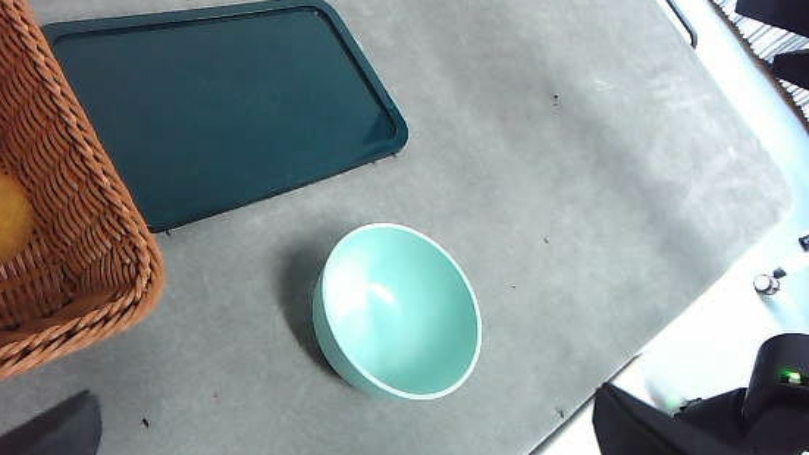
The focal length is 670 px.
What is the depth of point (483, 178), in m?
0.604
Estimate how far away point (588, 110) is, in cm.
73.8
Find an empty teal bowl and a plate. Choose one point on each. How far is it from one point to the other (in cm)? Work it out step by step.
Empty teal bowl: at (398, 311), depth ≈ 48.4 cm
Plate: at (215, 99), depth ≈ 49.4 cm
Offset across the image ≈ 20.7 cm
Depth offset = 49.4 − 48.4 = 1.0 cm
Straight-line distance = √(offset across the image² + depth offset²) = √(20.7² + 1.0²) = 20.7 cm
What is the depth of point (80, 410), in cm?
11.4
